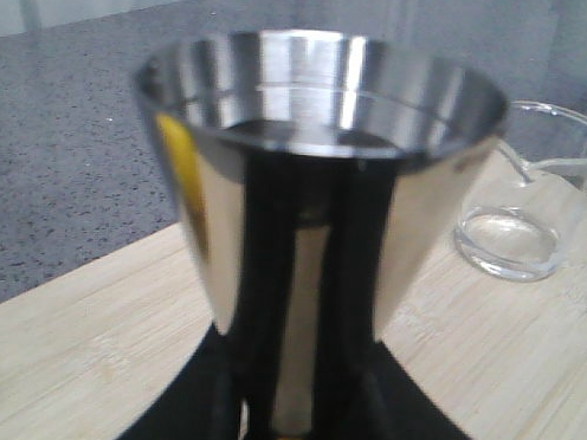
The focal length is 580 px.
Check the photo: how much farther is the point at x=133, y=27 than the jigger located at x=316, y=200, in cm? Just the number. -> 45.9
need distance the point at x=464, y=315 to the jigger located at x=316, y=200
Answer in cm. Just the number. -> 18.7
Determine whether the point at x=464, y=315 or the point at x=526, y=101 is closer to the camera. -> point at x=464, y=315
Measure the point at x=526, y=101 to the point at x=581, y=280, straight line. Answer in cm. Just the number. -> 22.6
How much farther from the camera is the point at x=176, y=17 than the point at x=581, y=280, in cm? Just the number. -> 30.1
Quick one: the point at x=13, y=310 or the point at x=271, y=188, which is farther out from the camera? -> point at x=13, y=310
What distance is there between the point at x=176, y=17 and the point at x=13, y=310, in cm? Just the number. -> 41.0
